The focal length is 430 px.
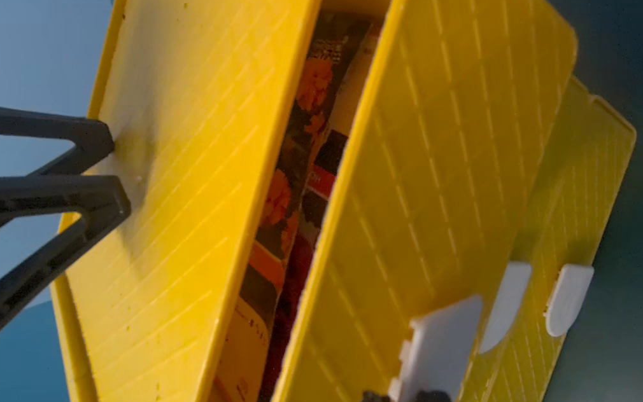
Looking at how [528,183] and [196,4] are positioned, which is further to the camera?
[196,4]

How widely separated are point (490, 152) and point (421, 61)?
3.3cm

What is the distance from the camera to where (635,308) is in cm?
21.5

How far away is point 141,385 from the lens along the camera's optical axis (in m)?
0.15

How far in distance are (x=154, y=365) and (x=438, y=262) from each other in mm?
92

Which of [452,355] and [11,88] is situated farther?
[11,88]

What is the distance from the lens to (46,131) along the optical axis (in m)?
0.21

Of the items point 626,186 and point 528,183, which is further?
point 626,186

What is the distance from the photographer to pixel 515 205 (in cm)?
11.6

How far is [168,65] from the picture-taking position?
0.575 ft

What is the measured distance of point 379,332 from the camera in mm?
98

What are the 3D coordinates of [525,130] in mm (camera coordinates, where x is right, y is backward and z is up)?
(56, -109, 18)

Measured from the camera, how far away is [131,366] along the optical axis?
157mm

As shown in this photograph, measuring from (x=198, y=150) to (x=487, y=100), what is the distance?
0.09 m

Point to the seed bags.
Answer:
[299, 162]

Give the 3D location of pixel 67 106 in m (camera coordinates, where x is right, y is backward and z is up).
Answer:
(-0.302, -0.572, 0.109)

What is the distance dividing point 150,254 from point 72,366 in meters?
0.08

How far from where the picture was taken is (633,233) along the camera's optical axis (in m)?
0.22
